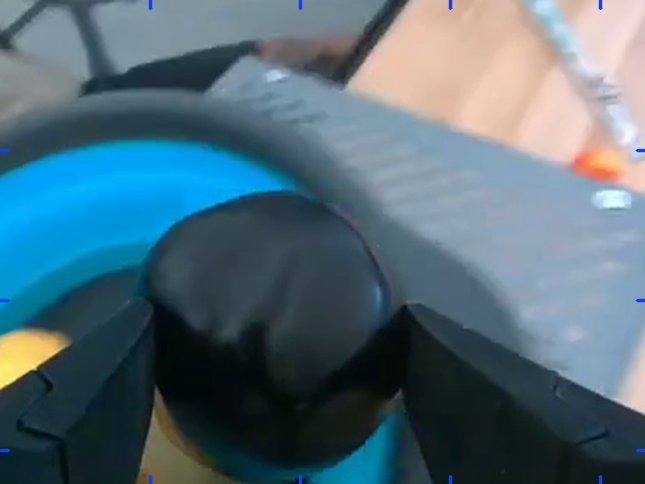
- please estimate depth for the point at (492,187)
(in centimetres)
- 25.5 centimeters
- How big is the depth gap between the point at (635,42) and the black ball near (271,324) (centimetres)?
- 41.5 centimeters
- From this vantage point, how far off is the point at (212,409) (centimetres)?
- 10.0 centimeters
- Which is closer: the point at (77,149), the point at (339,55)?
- the point at (77,149)
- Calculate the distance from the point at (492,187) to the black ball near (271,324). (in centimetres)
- 17.9 centimeters
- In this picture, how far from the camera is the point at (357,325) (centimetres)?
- 10.1 centimeters
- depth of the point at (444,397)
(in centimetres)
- 8.9 centimeters
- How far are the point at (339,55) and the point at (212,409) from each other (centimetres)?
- 48.2 centimeters
